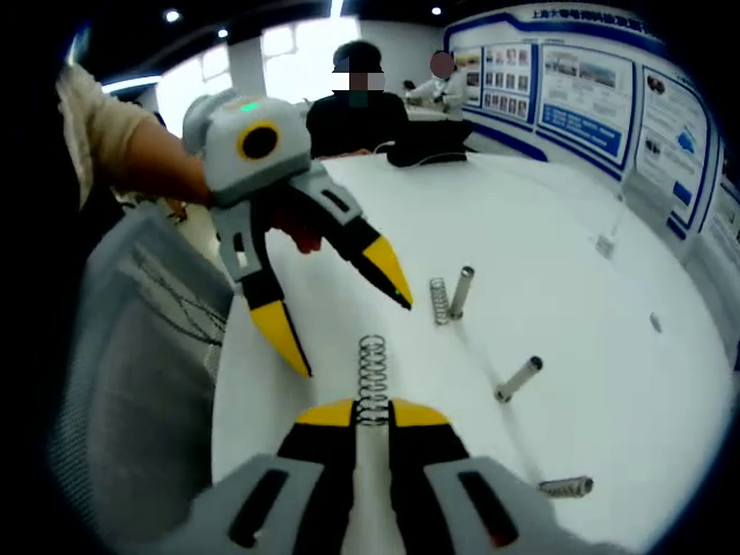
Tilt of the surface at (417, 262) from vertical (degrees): 90 degrees
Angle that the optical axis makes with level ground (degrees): 44 degrees
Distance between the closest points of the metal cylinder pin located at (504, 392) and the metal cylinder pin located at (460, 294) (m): 0.079 metres
